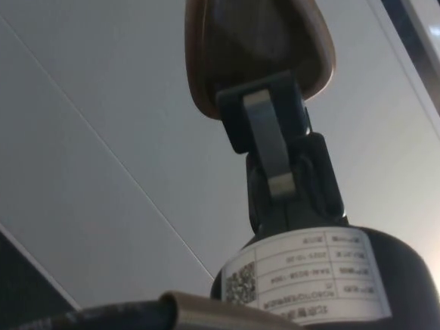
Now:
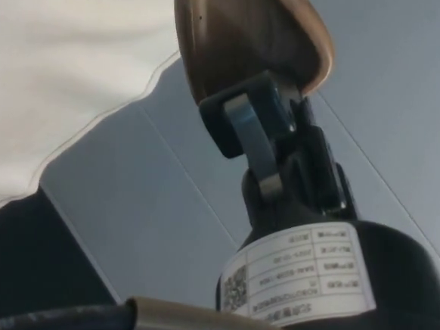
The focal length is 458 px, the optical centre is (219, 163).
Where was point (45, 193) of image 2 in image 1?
out of view
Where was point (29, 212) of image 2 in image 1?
out of view
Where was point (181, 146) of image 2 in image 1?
[28, 28]
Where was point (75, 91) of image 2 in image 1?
out of view
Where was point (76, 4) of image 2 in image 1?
out of view
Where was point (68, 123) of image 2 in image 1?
out of view
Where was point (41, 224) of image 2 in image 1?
out of view
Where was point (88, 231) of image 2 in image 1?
out of view
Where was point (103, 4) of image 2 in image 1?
out of view
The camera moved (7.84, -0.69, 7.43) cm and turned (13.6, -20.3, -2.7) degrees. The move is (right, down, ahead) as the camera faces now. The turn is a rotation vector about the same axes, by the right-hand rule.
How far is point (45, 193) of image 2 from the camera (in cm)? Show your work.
Same point in image 1: out of view, so can't triangulate
Depth ≈ 147.3 cm
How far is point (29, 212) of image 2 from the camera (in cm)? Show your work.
Same point in image 1: out of view, so can't triangulate
Depth ≈ 139.6 cm
